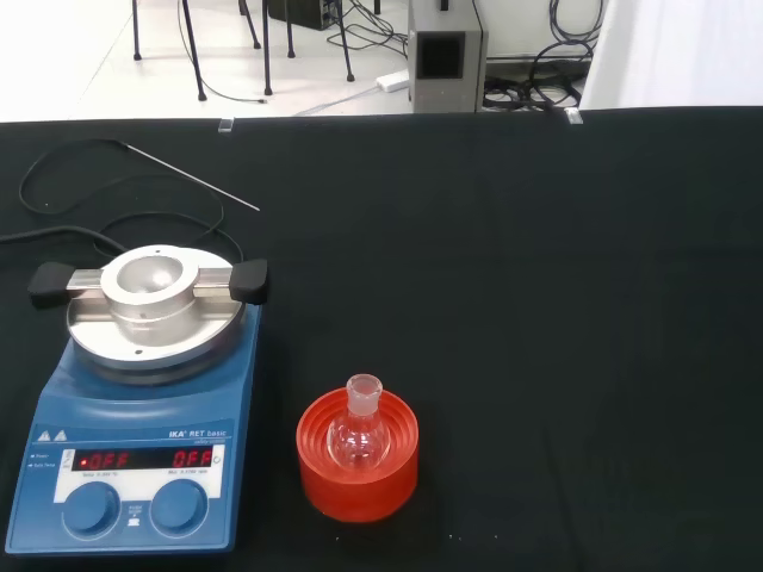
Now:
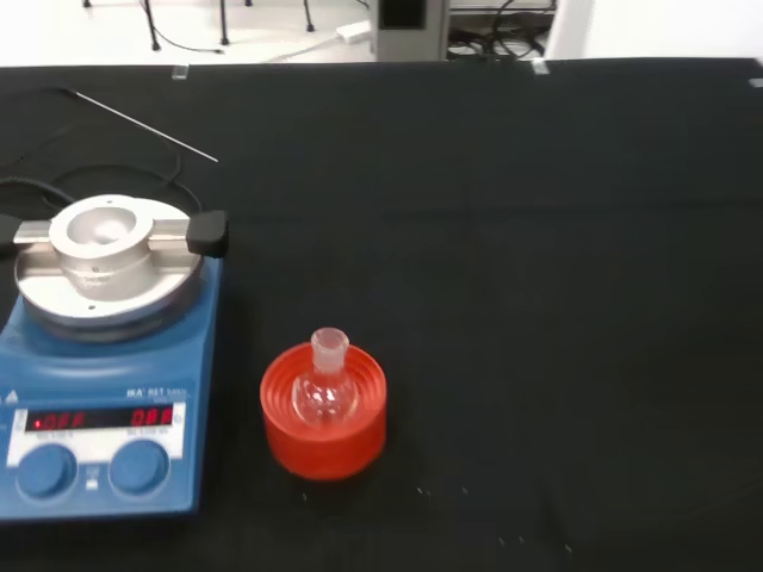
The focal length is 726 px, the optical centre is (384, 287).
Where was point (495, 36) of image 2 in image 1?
[531, 83]
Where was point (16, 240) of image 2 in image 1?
[68, 287]
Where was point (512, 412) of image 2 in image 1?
[543, 459]
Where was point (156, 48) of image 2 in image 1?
[202, 98]
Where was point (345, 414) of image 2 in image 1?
[378, 458]
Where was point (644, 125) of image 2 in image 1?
[677, 174]
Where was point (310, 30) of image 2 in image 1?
[350, 80]
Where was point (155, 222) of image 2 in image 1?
[200, 270]
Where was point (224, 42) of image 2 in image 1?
[268, 92]
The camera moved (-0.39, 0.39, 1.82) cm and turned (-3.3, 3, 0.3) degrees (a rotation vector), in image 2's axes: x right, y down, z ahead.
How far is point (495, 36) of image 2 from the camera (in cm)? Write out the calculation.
Match in image 1: (531, 83)
Lens distortion: small
Without the rotation = (531, 83) rotated by (3.3, -3, -0.3) degrees = (493, 39)
Parallax in y = 39 − 36 = 3 px, too small to triangulate
Estimated depth ≈ 272.2 cm
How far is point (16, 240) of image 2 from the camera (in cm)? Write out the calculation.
Match in image 1: (68, 287)
Lens distortion: small
Without the rotation = (68, 287) rotated by (3.3, -3, -0.3) degrees = (21, 246)
Parallax in y = 246 − 240 = 6 px, too small to triangulate
Estimated depth ≈ 56.3 cm
